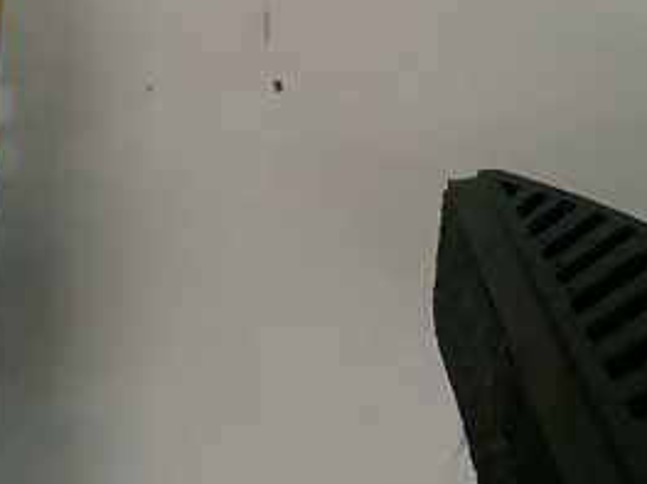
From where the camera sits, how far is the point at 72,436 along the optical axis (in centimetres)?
35.7

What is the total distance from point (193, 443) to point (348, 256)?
0.094m

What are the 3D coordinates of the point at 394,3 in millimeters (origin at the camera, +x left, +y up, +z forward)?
(-33, 111, 444)

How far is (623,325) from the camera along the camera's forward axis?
97mm

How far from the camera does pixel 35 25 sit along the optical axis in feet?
1.432

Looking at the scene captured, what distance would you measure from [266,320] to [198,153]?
0.081m

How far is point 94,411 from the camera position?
361 millimetres

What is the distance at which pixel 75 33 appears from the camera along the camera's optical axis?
1.429 ft

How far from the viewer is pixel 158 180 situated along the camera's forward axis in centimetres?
40.3

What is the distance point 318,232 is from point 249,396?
0.237ft

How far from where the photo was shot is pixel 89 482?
0.350m

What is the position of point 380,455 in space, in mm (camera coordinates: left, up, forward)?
(-19, -75, 357)

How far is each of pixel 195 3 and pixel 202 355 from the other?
17.2cm

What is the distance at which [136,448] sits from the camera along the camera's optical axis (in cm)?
35.6

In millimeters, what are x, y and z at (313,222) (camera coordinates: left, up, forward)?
(5, 9, 396)

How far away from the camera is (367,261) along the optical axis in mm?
389

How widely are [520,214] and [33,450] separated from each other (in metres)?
0.285

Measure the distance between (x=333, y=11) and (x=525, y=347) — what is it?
1.205ft
